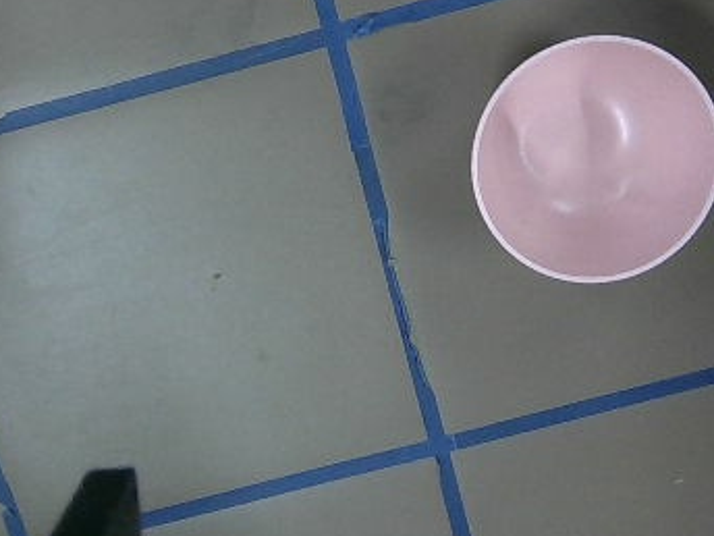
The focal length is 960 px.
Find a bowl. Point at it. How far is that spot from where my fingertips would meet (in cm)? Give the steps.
Where the fingertips would meet: at (426, 485), depth ≈ 16.0 cm
Bowl: at (596, 154), depth ≈ 50.9 cm
Forward = object depth − fingertip depth = 50.9 − 16.0 = 34.9 cm
Right of the fingertips ≈ 11.6 cm
Down from the fingertips ≈ -4.9 cm
Distance = √(forward² + right² + down²) = √(34.9² + 11.6² + (-4.9)²) = 37.1 cm
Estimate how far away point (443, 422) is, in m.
0.542
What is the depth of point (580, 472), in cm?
55.0
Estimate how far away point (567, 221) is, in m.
0.505
